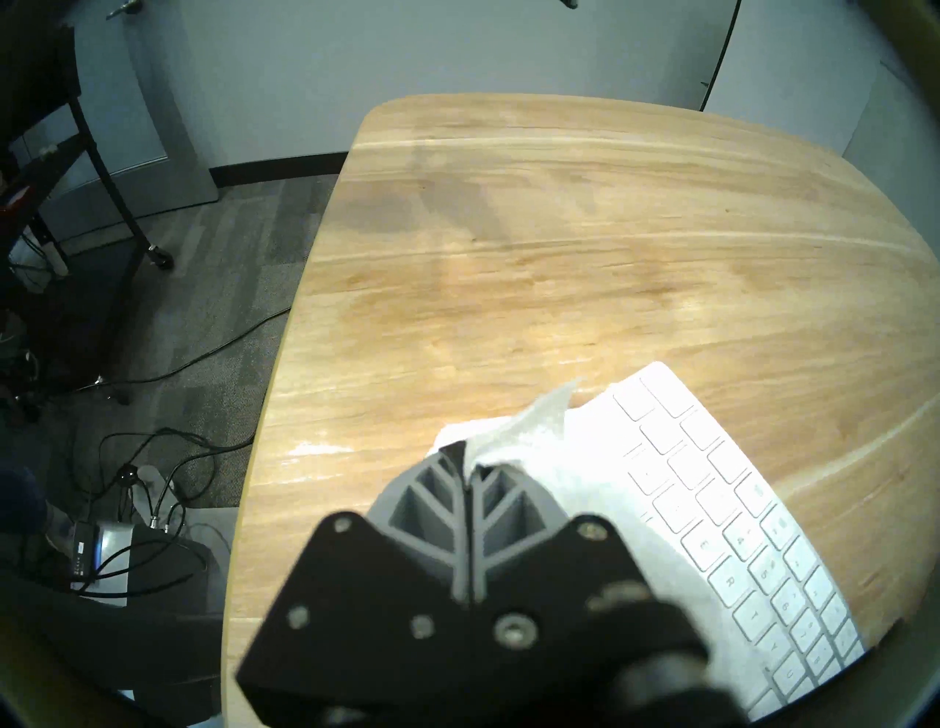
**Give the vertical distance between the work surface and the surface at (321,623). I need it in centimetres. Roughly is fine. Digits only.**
9

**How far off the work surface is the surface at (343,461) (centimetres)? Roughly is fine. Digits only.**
0

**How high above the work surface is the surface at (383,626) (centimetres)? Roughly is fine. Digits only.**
9

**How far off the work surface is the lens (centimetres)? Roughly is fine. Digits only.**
15

